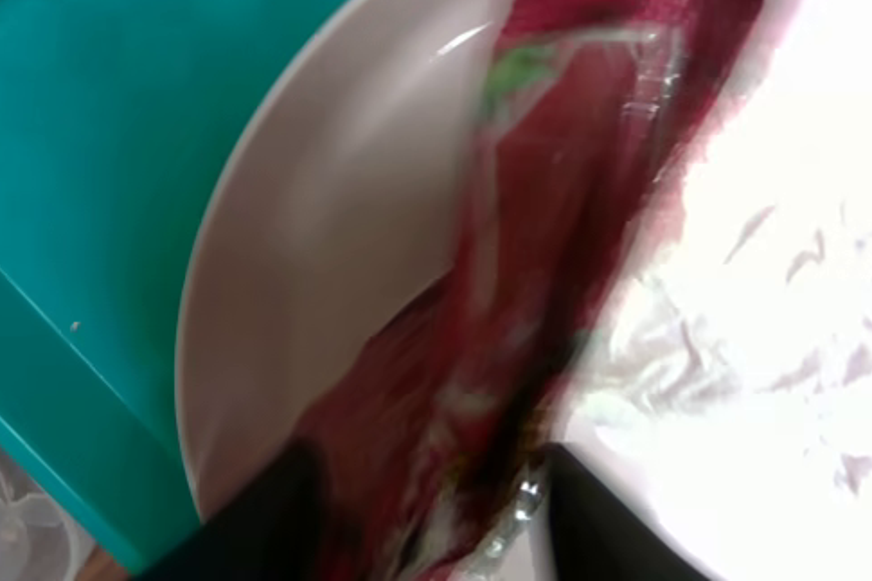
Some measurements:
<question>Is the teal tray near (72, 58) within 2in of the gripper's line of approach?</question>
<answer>No</answer>
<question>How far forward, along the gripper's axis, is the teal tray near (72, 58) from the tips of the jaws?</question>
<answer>About 4cm along the axis.</answer>
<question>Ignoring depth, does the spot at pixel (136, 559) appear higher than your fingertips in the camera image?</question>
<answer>No.</answer>
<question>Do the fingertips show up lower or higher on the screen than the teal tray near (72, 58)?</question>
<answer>In the image, the fingertips appear lower than the teal tray near (72, 58).</answer>
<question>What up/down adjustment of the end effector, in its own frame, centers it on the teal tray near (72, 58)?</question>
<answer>It's 6cm up in the gripper's frame.</answer>
